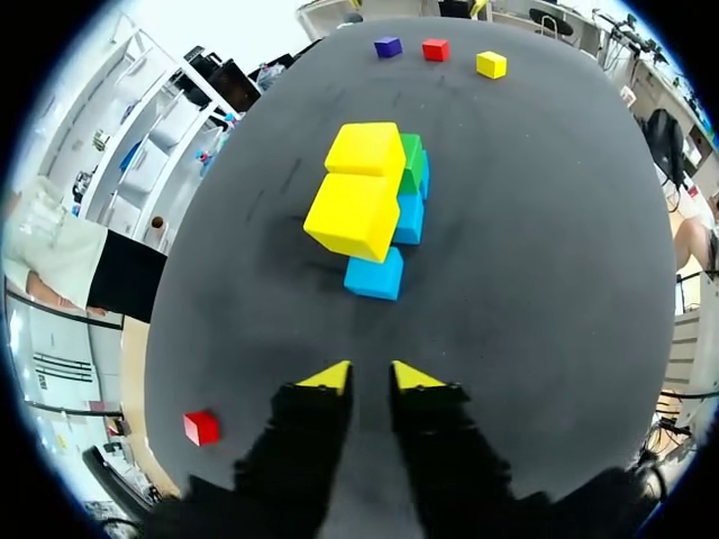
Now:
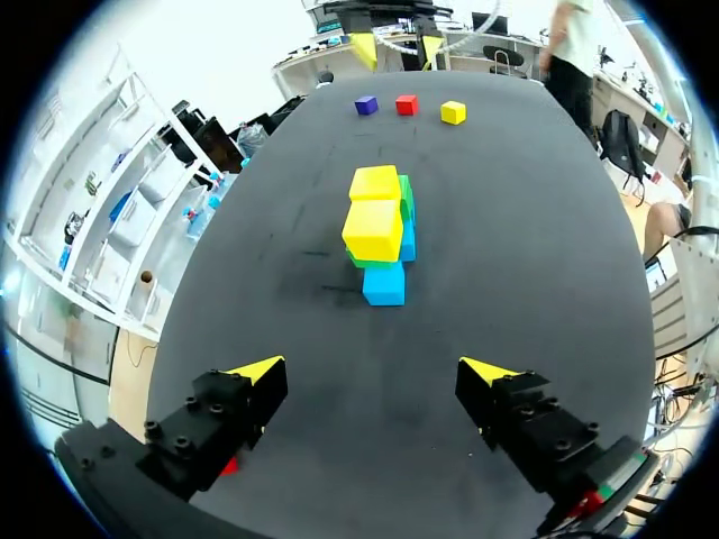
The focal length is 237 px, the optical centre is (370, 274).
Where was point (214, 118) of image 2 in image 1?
[231, 60]
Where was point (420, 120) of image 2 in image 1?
[450, 69]
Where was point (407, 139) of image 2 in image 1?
[431, 88]
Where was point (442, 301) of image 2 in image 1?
[442, 302]
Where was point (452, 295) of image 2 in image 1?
[455, 297]
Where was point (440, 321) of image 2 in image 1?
[435, 328]
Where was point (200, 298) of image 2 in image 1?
[190, 259]
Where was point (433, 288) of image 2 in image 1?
[434, 283]
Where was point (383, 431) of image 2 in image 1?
[353, 434]
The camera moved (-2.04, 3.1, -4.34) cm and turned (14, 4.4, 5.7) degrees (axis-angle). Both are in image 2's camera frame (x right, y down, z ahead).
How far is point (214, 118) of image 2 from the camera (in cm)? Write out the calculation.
Match in image 1: (231, 60)
Lens distortion: too large to triangulate
Estimated depth ≈ 122.3 cm
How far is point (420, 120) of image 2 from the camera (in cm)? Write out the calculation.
Match in image 1: (450, 69)
Lens distortion: too large to triangulate
Estimated depth ≈ 33.7 cm
